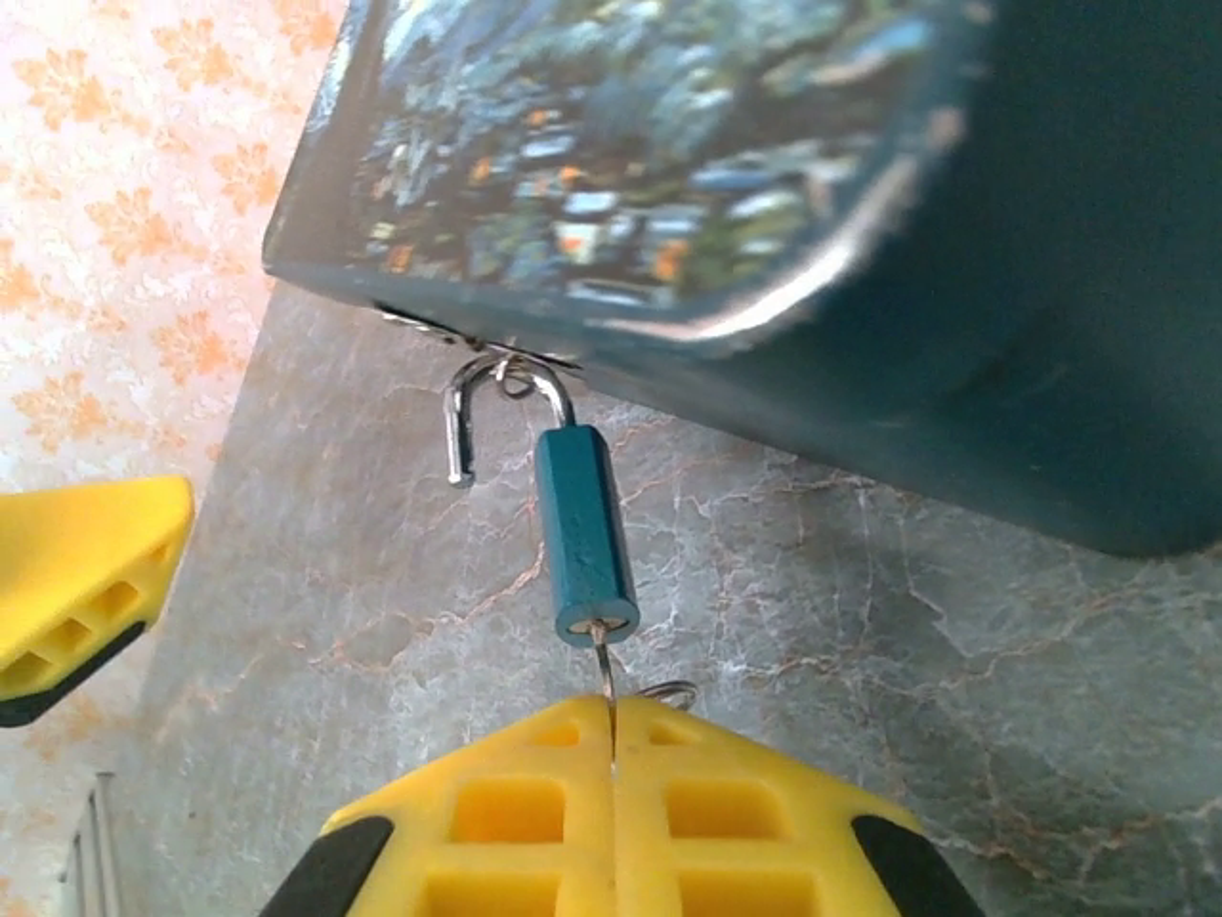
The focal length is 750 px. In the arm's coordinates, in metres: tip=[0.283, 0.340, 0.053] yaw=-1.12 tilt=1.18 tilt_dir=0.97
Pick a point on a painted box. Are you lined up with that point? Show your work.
Painted box: pixel (764, 172)
Going straight down, the gripper lands at: (801, 752)
Error right in the picture ≈ 0.057 m (as if seen from straight overhead; perspective puts the point's pixel left of the landing spot)
Error up in the picture ≈ 0.023 m
Picture right, in the arm's axes = (cos(yaw), sin(yaw)) = (cos(-1.12), sin(-1.12)) = (0.436, -0.900)
Picture up, in the arm's axes = (-sin(yaw), cos(yaw)) = (0.900, 0.436)
Move = error right × picture right + error up × picture up = 0.057 × (0.436, -0.900) + 0.023 × (0.900, 0.436) = (0.046, -0.041) m
Target = tip + move = (0.283, 0.340) + (0.046, -0.041) = (0.329, 0.299) m
Length of the move = √(0.046² + (-0.041)²) = 0.062 m
Lined up (within 0.02 m)? 0.062 ≥ 0.02, so no
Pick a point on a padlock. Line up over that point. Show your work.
Padlock: pixel (587, 537)
Going straight down, the gripper lands at: (801, 752)
Error right in the picture ≈ 0.006 m (as if seen from straight overhead; perspective puts the point's pixel left of the landing spot)
Error up in the picture ≈ 0.022 m
Picture right, in the arm's axes = (cos(yaw), sin(yaw)) = (cos(-1.12), sin(-1.12)) = (0.436, -0.900)
Picture up, in the arm's axes = (-sin(yaw), cos(yaw)) = (0.900, 0.436)
Move = error right × picture right + error up × picture up = 0.006 × (0.436, -0.900) + 0.022 × (0.900, 0.436) = (0.022, 0.004) m
Target = tip + move = (0.283, 0.340) + (0.022, 0.004) = (0.305, 0.344) m
Length of the move = √(0.022² + 0.004²) = 0.022 m
Lined up before the move (within 0.02 m)? 0.022 ≥ 0.02, so no
